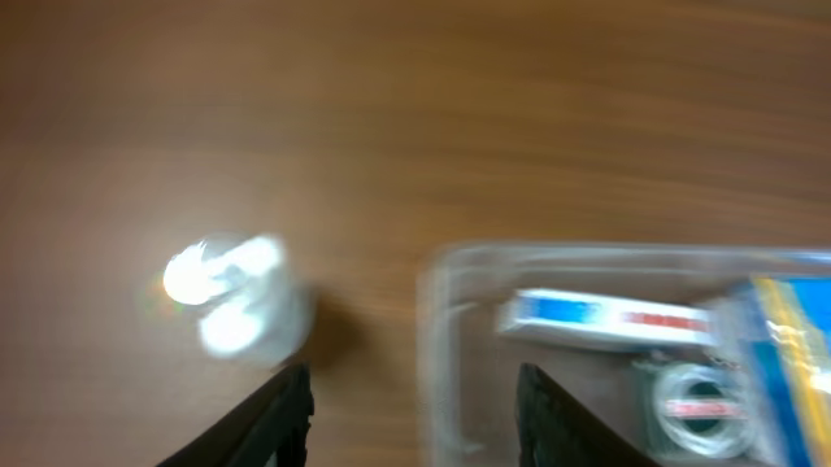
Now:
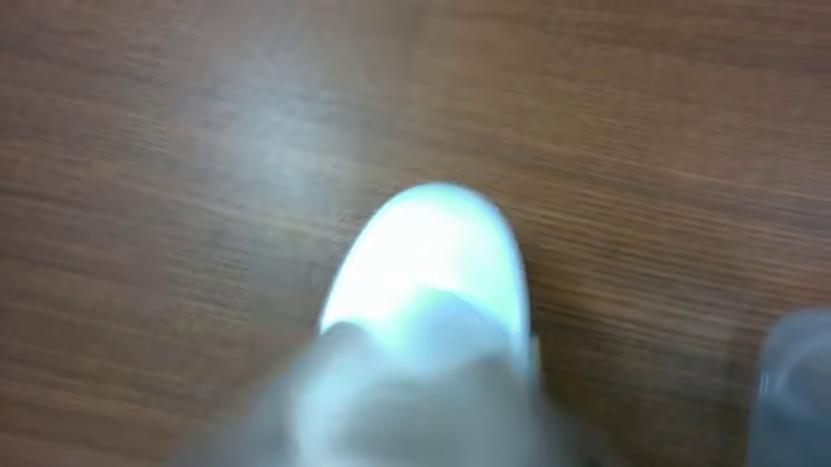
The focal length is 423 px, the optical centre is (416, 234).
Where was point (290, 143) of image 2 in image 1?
[207, 247]
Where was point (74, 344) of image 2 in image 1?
[62, 368]
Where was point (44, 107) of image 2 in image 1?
[64, 237]
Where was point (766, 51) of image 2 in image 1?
[424, 195]
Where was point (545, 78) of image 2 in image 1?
[332, 210]
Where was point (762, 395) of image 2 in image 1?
[434, 338]
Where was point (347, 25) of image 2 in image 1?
[238, 192]
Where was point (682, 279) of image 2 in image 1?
[399, 293]
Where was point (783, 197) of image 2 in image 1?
[438, 253]
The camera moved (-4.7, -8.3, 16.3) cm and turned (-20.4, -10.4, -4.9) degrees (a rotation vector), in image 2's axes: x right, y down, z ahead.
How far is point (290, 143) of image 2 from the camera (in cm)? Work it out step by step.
Same point in image 1: (207, 247)
Lens distortion: small
With the camera's turn undone = (207, 247) rotated by (20.4, 10.4, 4.9) degrees = (293, 81)
Disparity in y = 81 − 143 = -62 px
Pixels from centre = 81 − 234 = -153 px
Depth = (focal length × move down − pixels from centre × move ahead) ÷ disparity = (423 × (-8.3) − (-153) × 16.3) ÷ (-62) = (-3510.9 − (-2493.9)) ÷ (-62) = -1017 ÷ (-62) = 16.4 cm
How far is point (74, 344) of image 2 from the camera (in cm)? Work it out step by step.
Same point in image 1: (62, 368)
Lens distortion: small
With the camera's turn undone = (62, 368) rotated by (20.4, 10.4, 4.9) degrees = (183, 184)
Disparity in y = 184 − 344 = -160 px
Pixels from centre = 184 − 234 = -50 px
Depth = (focal length × move down − pixels from centre × move ahead) ÷ disparity = (423 × (-8.3) − (-50) × 16.3) ÷ (-160) = (-3510.9 − (-815)) ÷ (-160) = -2695.9 ÷ (-160) = 16.8 cm
